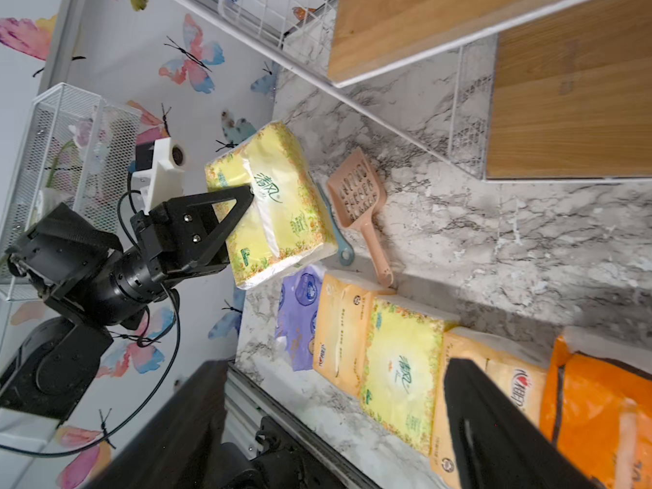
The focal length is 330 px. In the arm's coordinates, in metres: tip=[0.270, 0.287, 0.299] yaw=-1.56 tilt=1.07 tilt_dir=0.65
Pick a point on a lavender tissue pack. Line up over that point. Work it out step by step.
Lavender tissue pack: pixel (300, 290)
Spot straight below the gripper: (557, 340)
Offset right in the picture: about -0.330 m
Offset up in the picture: about 0.047 m
Picture right, in the arm's axes = (cos(yaw), sin(yaw)) = (cos(-1.56), sin(-1.56)) = (0.011, -1.000)
Picture up, in the arm's axes = (-sin(yaw), cos(yaw)) = (1.000, 0.011)
Move = offset right * picture right + offset up * picture up = -0.330 * (0.011, -1.000) + 0.047 * (1.000, 0.011) = (0.043, 0.331) m
Goal = tip + move = (0.270, 0.287) + (0.043, 0.331) = (0.313, 0.618) m
Length of the move = sqrt(0.043^2 + 0.331^2) = 0.334 m
Lined up already (within 0.02 m)? 0.334 >= 0.02, so no
